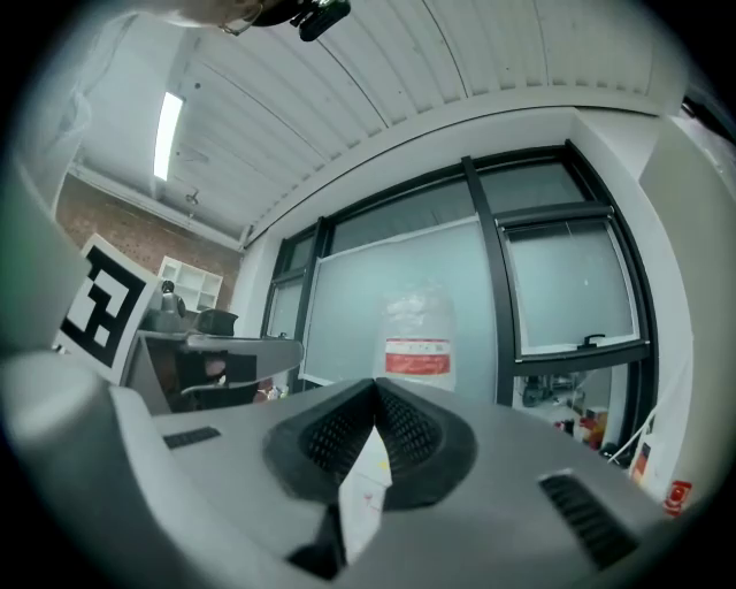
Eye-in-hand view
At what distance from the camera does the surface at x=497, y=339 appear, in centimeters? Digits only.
73.0
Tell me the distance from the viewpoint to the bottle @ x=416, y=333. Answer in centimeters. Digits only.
46.1
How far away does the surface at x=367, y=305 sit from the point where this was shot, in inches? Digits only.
51.5
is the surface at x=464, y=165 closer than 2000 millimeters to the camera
Yes
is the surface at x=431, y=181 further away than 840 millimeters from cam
Yes
